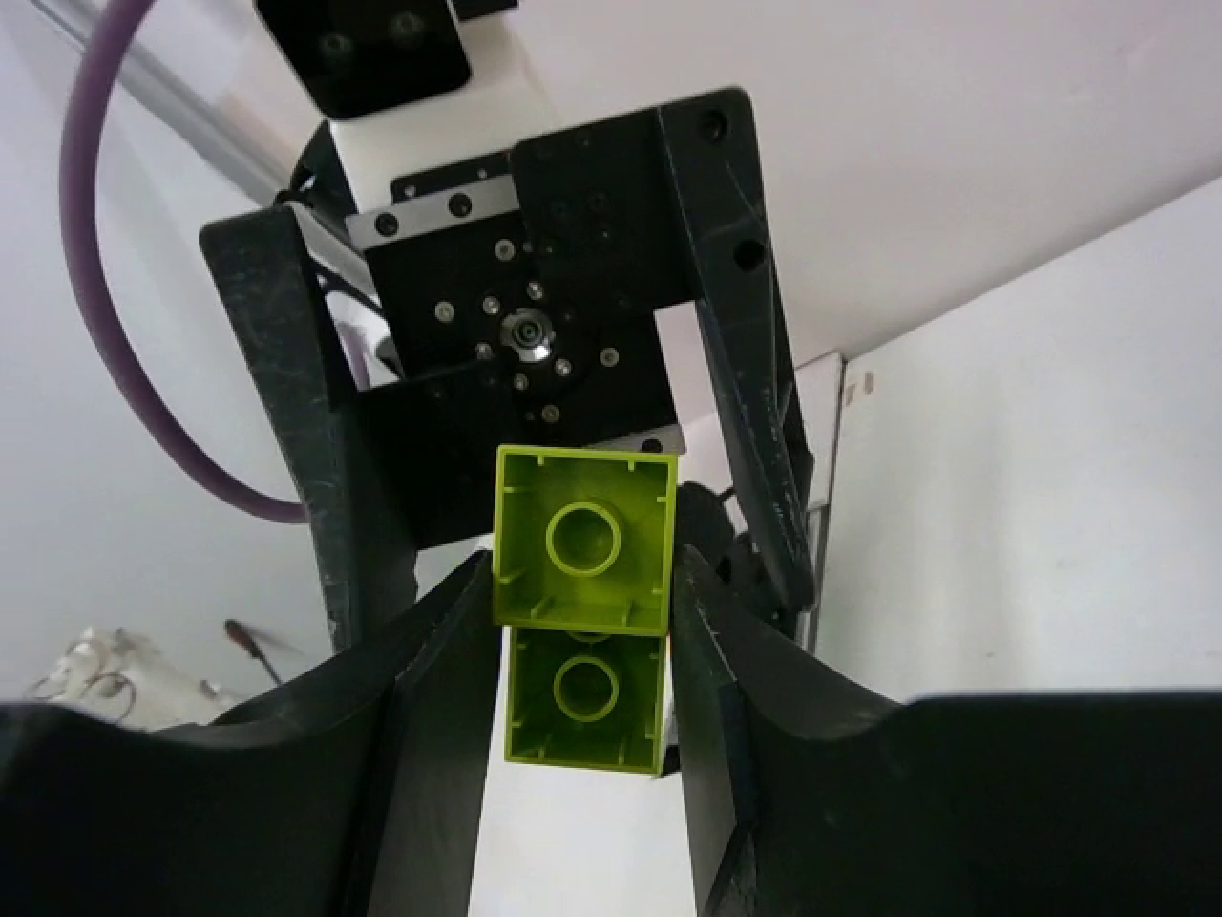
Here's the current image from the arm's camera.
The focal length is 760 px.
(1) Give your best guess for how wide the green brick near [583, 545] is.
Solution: ~31mm
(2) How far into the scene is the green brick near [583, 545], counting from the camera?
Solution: ~135mm
